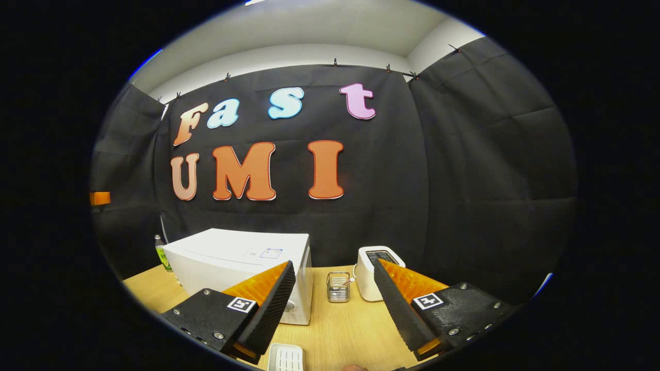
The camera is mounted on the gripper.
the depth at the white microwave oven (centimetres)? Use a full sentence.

The range from the camera to the white microwave oven is 30.3cm.

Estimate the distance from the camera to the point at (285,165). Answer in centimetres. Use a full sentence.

The picture puts the point at (285,165) at a depth of 69.8cm.

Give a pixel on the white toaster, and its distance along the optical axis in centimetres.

(368,271), 40.3cm

